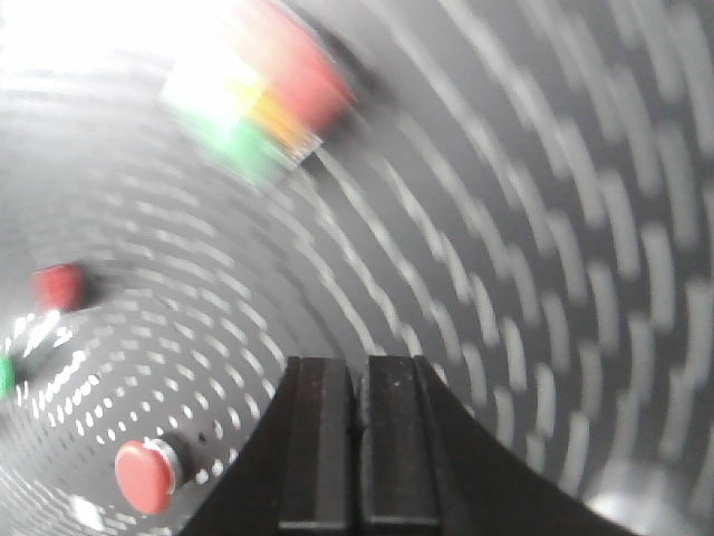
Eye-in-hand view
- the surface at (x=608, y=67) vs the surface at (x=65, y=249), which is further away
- The surface at (x=65, y=249)
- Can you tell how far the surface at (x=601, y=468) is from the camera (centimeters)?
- Approximately 16.2 cm
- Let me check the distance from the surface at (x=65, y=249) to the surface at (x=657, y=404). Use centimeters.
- Approximately 31.3 cm
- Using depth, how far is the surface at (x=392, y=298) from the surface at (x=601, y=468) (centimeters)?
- Approximately 8.3 cm
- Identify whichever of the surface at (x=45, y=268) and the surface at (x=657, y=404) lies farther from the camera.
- The surface at (x=45, y=268)
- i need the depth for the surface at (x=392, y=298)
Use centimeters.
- Approximately 19.9 cm
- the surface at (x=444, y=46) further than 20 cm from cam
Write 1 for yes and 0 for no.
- 0
